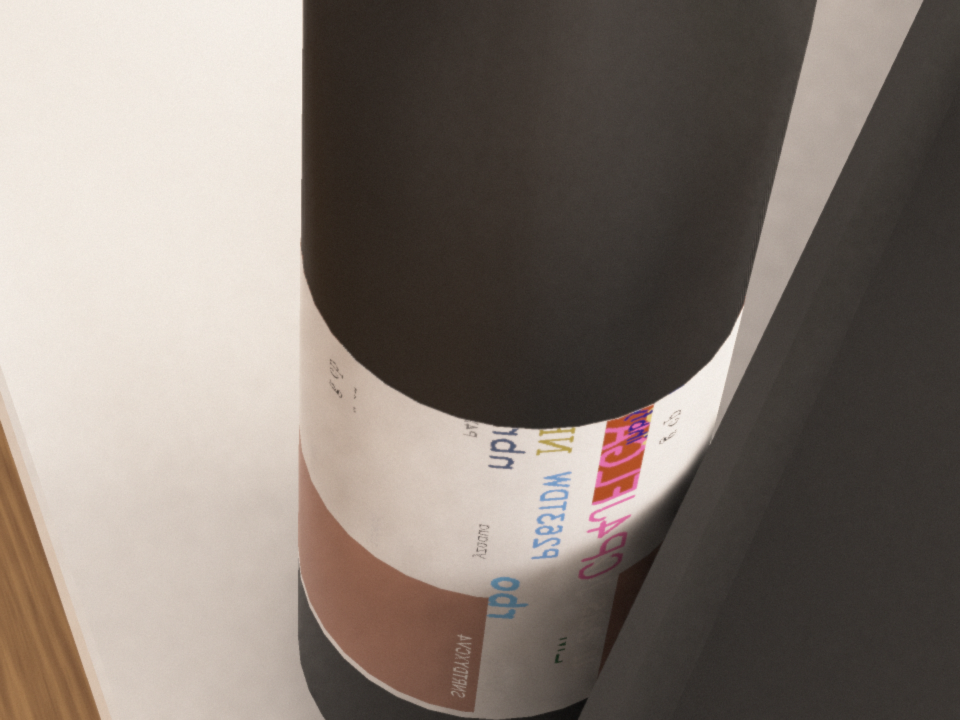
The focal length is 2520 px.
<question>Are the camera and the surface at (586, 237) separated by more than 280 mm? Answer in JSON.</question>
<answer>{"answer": true}</answer>
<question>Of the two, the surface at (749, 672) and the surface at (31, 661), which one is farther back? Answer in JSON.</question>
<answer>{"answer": "surface at (31, 661)"}</answer>
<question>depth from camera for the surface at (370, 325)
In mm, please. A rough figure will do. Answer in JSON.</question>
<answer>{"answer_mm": 460}</answer>
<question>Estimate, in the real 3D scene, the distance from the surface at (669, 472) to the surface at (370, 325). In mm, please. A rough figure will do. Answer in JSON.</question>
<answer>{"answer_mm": 76}</answer>
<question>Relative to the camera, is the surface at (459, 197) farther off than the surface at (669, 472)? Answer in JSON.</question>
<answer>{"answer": false}</answer>
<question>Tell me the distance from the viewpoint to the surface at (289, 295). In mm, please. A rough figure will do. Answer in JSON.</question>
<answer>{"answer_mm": 675}</answer>
